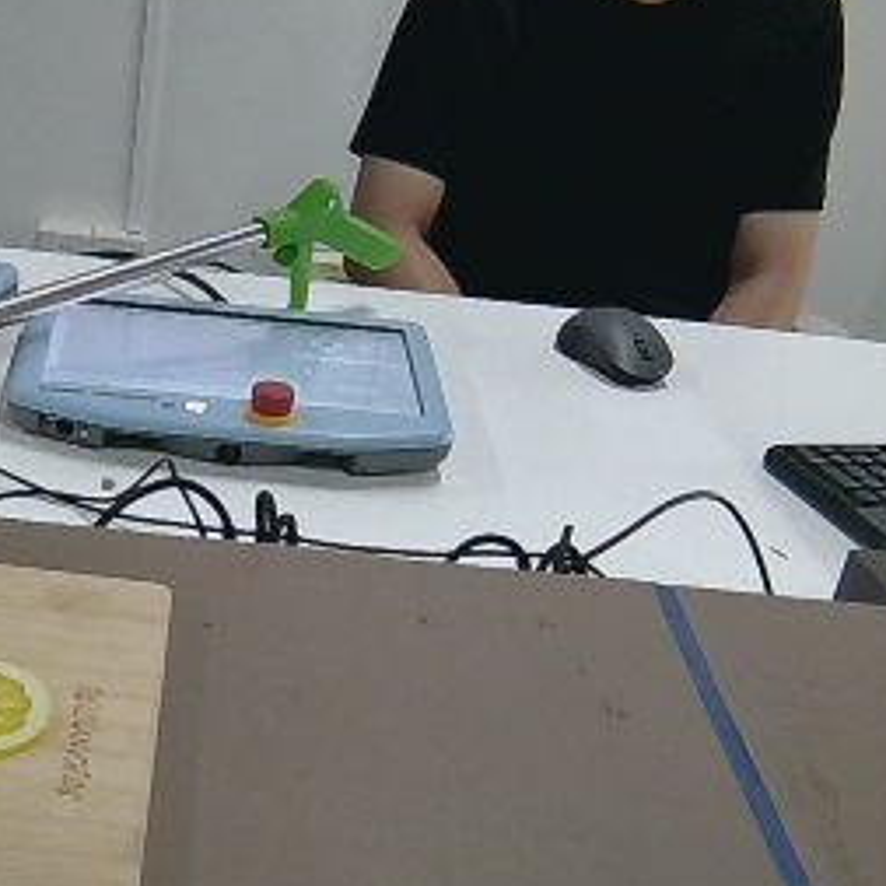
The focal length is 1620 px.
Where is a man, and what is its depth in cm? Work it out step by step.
Pixel: (604, 106)
Edge pixels: (403, 15), (838, 62)
Size in the image = sqrt((838 - 403)^2 + (62 - 15)^2) = 438 px
Real size ≈ 43.7 cm
Distance = focal length * real size / size in the image = 1620 * 43.7 / 438 = 161.6 cm
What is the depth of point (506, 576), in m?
0.750
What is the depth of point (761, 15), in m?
1.608
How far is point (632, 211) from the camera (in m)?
1.663
